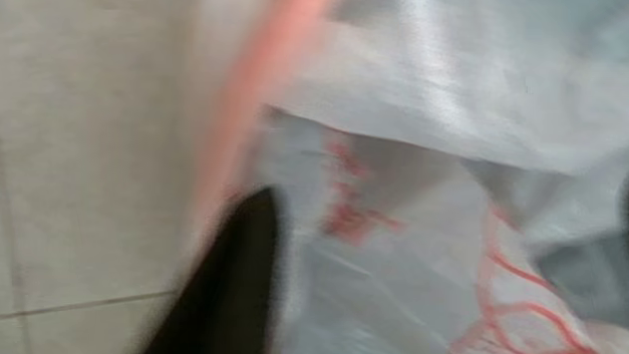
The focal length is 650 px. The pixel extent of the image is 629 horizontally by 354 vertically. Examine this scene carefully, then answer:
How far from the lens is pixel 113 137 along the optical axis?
451mm

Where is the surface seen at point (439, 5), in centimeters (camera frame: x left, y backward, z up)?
(-3.7, -19.2, 5.0)

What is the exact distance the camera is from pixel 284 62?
18.8 centimetres

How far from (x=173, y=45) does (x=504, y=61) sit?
0.298 metres

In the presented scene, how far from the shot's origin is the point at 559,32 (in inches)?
8.34

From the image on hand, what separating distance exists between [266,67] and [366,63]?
2.8cm

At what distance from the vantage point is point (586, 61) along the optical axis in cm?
21.6

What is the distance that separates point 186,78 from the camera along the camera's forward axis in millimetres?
460

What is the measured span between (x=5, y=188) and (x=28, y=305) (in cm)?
7.8

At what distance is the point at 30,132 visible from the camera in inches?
17.17

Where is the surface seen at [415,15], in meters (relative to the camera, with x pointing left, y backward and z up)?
(-0.030, -0.190, 0.046)

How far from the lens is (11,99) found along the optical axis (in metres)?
0.431

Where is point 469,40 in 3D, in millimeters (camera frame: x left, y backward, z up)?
(-47, -197, 41)

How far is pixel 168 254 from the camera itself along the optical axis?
470 mm

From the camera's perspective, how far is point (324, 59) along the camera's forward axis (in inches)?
7.36
